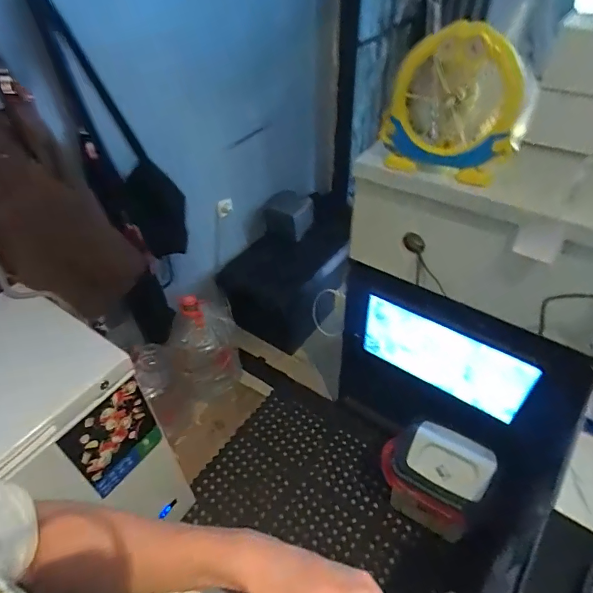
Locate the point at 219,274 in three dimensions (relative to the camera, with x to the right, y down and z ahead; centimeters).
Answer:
(-36.1, -10.0, 197.6)

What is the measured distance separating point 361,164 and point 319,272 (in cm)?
89.0

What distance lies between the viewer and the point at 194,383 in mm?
1658

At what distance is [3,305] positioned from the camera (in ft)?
3.365

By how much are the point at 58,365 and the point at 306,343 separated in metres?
1.121

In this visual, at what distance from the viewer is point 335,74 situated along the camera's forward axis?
2090mm

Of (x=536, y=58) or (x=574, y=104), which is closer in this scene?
(x=574, y=104)

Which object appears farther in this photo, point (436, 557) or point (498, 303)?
point (436, 557)

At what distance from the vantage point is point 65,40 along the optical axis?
3.362ft

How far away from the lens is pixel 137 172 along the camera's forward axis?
49.32 inches

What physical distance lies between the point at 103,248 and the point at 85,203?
0.452 feet

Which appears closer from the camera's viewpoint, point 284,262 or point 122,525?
point 122,525

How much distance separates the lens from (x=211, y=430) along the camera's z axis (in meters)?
1.669

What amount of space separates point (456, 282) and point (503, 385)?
29.2 cm

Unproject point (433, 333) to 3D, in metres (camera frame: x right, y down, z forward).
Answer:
(0.374, 0.104, 1.195)

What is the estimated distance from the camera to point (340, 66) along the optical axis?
2017 mm

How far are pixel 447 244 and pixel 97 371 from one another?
2.737 feet

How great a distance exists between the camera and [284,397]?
5.870ft

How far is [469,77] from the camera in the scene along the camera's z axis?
31.86 inches

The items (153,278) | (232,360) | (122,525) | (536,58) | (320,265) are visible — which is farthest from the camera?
(320,265)

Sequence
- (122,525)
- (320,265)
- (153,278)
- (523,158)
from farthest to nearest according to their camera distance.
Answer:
(320,265), (153,278), (523,158), (122,525)

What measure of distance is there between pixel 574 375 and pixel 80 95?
4.761ft

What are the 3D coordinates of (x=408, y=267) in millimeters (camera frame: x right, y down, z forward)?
(290, -74, 1135)
